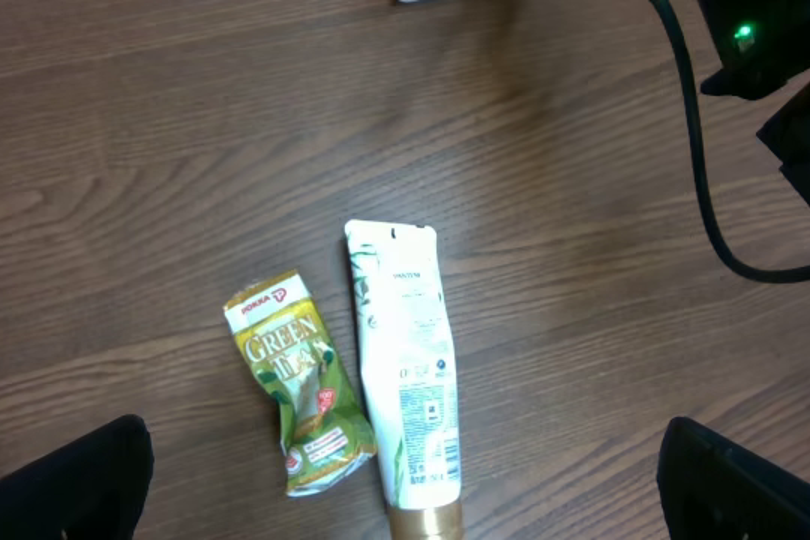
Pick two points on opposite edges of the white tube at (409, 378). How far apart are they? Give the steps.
Real size ≈ 5.9 cm
Endpoints: (364, 384), (455, 373)
Size in pixels = √((455 − 364)² + (384 − 373)²) = 92 px
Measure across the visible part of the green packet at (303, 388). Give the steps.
Real size ≈ 12.6 cm
Endpoints: (266, 282), (336, 481)
Size in pixels = √((336 − 266)² + (481 − 282)²) = 211 px
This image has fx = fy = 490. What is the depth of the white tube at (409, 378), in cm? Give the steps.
Distance from the camera = focal length × real size ÷ size in pixels = 490 × 5.9 ÷ 92 = 31.4 cm
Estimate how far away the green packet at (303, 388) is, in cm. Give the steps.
Distance from the camera = focal length × real size ÷ size in pixels = 490 × 12.6 ÷ 211 = 29.3 cm
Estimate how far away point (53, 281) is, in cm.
32.9
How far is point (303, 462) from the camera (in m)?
0.28
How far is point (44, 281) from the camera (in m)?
0.33
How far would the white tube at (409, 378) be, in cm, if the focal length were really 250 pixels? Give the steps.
Distance from the camera = focal length × real size ÷ size in pixels = 250 × 5.9 ÷ 92 = 16.0 cm
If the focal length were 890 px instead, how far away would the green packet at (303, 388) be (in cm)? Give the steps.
Distance from the camera = focal length × real size ÷ size in pixels = 890 × 12.6 ÷ 211 = 53.1 cm
